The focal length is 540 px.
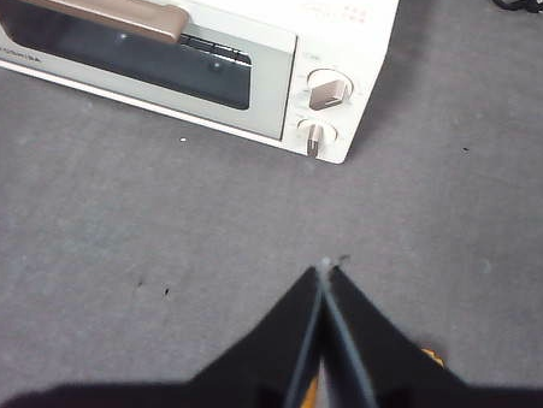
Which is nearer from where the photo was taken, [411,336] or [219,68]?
[219,68]

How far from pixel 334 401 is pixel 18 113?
53.5 cm

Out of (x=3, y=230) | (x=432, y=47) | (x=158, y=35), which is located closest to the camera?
(x=158, y=35)

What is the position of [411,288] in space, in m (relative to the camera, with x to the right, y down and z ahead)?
(0.136, 0.082, 0.522)

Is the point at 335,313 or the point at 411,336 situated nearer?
the point at 335,313

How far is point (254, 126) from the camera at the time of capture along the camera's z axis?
1.713 ft

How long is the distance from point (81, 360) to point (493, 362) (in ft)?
1.193

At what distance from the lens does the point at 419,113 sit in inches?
23.70

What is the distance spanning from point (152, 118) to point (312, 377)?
492 millimetres

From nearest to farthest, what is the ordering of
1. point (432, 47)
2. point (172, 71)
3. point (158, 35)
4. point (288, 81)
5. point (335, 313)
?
point (335, 313)
point (158, 35)
point (288, 81)
point (172, 71)
point (432, 47)

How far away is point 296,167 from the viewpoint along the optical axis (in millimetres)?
563

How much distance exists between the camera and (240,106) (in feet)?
1.625

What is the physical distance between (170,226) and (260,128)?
0.415ft

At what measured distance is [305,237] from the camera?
0.534 meters

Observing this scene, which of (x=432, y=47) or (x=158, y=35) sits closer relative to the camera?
(x=158, y=35)

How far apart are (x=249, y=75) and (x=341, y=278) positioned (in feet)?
1.146

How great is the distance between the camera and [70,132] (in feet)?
1.825

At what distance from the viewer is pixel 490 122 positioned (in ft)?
1.982

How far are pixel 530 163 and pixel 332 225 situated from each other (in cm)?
24.4

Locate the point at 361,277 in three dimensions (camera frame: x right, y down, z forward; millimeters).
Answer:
(87, 71, 523)

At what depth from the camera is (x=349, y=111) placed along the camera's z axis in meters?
0.448

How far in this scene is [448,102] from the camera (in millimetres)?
610

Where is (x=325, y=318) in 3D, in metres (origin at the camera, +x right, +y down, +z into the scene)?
(0.011, 0.024, 0.113)
